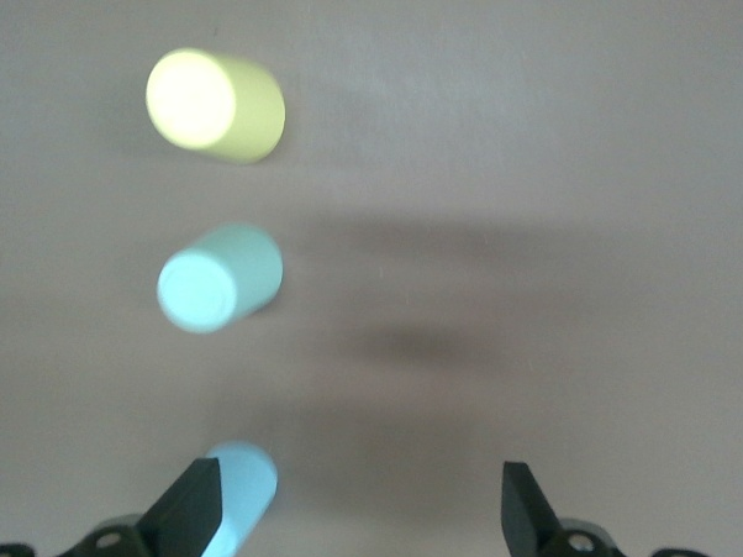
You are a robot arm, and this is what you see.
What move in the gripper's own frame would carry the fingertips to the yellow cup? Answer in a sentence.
The fingertips will meet the yellow cup after a gripper-frame move of 10.1 cm to the left, 16.4 cm up and 15.2 cm forward.
